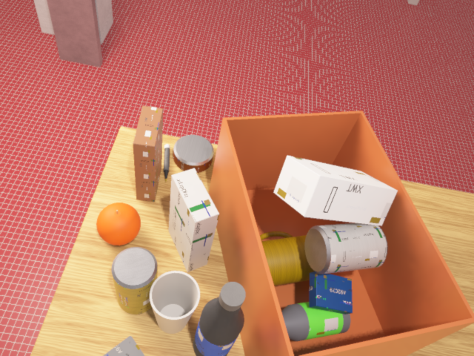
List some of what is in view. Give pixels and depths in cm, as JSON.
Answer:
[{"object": "box", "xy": [192, 219], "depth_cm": 59.6}, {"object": "cup", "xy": [174, 300], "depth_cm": 67.9}]

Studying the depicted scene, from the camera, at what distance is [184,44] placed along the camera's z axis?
7.950ft

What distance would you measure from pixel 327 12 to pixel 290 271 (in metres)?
2.65

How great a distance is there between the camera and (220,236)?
76.5 centimetres

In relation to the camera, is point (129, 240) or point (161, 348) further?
point (129, 240)

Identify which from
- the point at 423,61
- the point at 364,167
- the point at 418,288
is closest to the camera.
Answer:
the point at 418,288

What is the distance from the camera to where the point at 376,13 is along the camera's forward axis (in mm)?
3007

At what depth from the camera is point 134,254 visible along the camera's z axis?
60.4 cm

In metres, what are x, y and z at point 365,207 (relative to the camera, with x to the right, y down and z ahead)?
(0.196, 0.045, 0.619)

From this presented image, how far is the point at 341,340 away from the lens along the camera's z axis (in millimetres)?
699

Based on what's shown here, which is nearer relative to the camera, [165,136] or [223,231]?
[223,231]

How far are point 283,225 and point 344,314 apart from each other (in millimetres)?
221

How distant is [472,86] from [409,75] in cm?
43.1

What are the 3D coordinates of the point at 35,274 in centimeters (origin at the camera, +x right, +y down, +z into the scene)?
(-74.0, 35.2, 148.4)

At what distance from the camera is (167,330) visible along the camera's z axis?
0.64 m

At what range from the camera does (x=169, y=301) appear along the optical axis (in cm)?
67.7

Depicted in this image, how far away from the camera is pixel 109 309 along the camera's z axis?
0.67 m

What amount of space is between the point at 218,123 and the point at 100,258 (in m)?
1.44
